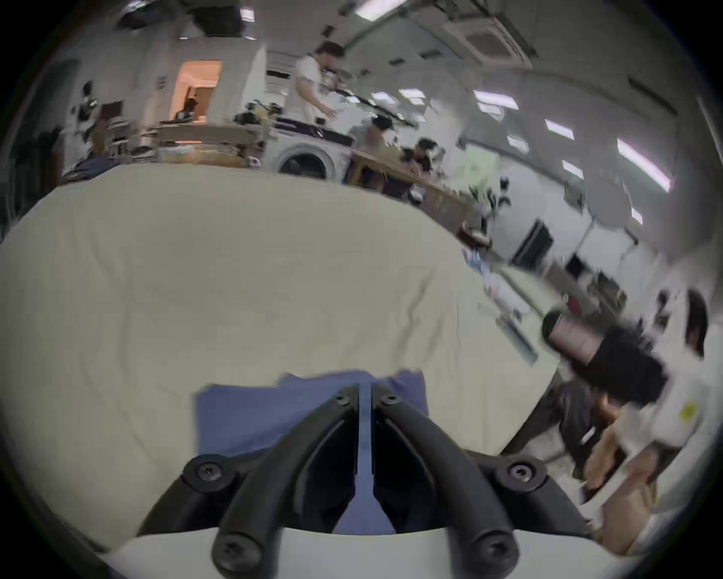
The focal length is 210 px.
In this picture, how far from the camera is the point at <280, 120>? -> Somewhere near 99.1 centimeters.
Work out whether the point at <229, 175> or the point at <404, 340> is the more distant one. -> The point at <229, 175> is further.
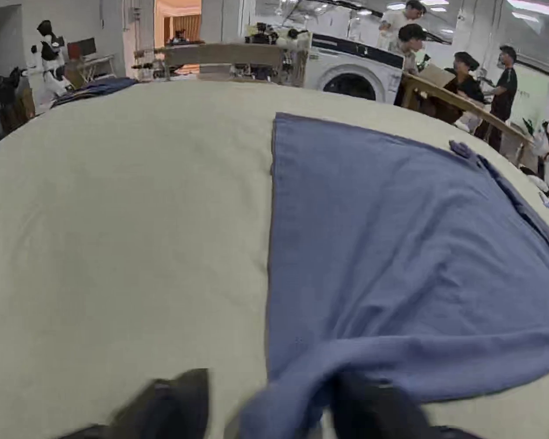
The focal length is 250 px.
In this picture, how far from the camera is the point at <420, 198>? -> Somewhere near 28.3 centimeters.
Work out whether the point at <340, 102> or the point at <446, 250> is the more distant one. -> The point at <340, 102> is further.
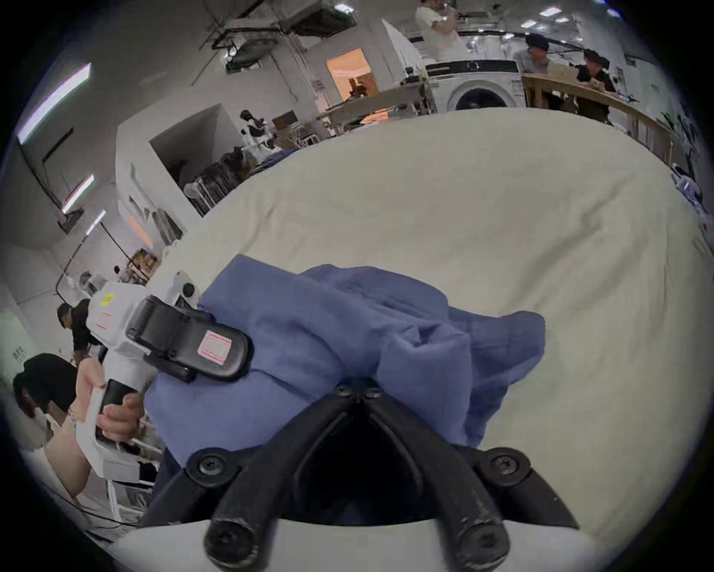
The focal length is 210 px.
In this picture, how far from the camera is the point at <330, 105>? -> Somewhere near 462.0 centimeters.
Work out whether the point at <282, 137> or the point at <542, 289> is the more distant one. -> The point at <282, 137> is further.
